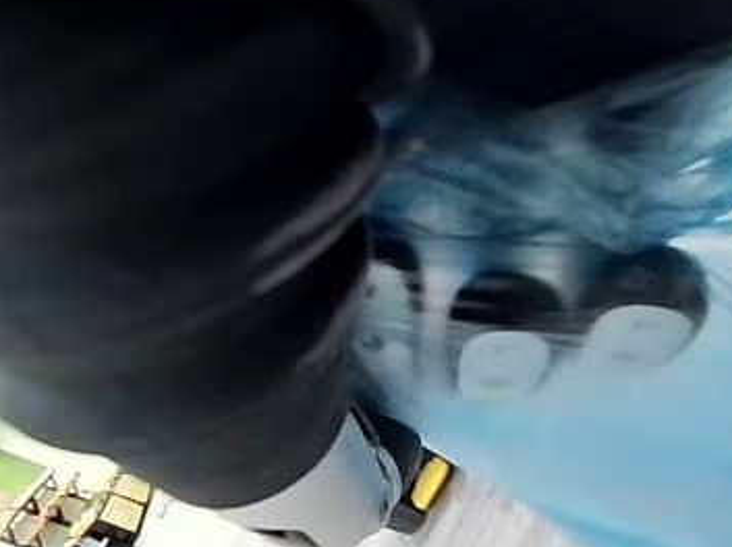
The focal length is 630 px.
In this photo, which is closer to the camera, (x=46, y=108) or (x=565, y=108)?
(x=46, y=108)

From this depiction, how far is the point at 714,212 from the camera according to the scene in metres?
0.148

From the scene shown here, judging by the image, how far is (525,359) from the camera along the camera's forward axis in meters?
0.099

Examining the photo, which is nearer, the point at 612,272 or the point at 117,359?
the point at 117,359

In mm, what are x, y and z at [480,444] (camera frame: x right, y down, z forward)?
(22, 33, 115)

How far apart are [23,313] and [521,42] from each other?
0.061m

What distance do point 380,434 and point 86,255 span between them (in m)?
0.067

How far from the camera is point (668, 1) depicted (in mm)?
72

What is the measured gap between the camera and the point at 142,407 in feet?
0.242

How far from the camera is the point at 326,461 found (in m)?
0.092

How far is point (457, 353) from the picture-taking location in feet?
0.315

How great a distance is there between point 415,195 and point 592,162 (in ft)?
0.101

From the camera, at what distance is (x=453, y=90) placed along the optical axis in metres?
0.081

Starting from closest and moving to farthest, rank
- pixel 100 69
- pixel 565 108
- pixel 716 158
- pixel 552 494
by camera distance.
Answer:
pixel 100 69, pixel 565 108, pixel 716 158, pixel 552 494

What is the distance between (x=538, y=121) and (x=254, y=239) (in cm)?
4.8

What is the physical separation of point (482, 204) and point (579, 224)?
0.60 inches

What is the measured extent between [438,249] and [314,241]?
1.24 inches

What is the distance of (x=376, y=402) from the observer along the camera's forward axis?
9.9 cm

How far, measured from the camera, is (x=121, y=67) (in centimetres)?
5.4

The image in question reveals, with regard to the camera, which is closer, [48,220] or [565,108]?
[48,220]

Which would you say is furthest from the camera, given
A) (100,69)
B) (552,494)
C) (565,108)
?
(552,494)

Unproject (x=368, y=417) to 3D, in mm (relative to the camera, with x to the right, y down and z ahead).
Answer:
(0, 25, 106)

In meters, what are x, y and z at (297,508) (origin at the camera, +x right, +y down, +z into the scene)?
(-0.011, 0.036, 0.094)
